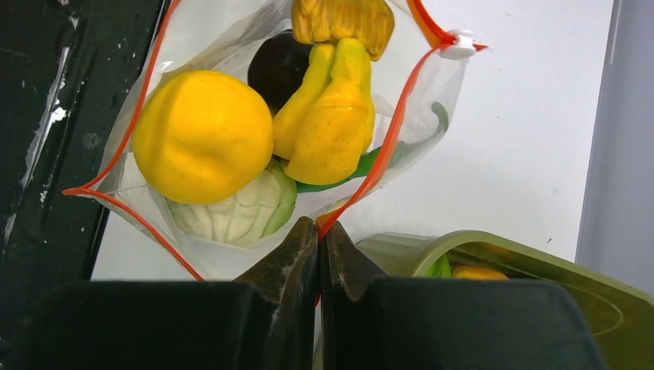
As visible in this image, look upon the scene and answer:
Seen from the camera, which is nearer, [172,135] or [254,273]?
[254,273]

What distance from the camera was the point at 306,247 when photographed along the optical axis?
0.341 feet

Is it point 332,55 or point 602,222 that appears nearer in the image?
point 332,55

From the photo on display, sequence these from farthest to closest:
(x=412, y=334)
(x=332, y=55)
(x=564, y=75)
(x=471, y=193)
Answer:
(x=564, y=75) → (x=471, y=193) → (x=332, y=55) → (x=412, y=334)

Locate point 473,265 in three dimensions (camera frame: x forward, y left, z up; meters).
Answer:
(0.414, -0.186, -0.103)

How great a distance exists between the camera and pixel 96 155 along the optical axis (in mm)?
327

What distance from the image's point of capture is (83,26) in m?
0.32

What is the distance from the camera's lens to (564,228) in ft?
1.85

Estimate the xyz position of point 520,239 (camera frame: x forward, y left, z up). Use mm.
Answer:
(528, -314, -90)

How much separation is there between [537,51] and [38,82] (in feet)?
2.23

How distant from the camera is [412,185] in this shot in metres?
0.46

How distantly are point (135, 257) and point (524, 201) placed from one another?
21.75 inches

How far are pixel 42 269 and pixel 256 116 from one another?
0.29 metres

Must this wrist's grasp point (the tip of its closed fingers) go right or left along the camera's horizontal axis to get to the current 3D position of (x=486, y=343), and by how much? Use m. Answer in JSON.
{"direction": "right", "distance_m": 0.017}

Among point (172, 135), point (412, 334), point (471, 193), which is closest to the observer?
point (412, 334)

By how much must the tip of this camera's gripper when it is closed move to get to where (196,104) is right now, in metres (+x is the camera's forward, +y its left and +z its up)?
(0.007, 0.058, 0.055)

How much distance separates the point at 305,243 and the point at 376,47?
0.12 m

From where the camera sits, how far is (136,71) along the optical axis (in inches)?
13.32

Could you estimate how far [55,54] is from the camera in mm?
313

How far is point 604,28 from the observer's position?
0.61m

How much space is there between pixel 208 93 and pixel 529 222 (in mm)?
550

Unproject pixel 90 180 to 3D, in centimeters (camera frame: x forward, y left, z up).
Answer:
(32.4, 23.0, 0.3)

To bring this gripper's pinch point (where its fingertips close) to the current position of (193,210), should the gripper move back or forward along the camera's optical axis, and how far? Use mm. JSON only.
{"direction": "forward", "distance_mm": 29}

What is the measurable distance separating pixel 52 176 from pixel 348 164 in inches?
12.07

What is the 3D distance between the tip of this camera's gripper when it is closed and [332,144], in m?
0.04

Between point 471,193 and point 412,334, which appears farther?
point 471,193

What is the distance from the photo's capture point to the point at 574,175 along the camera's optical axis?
57.6 cm
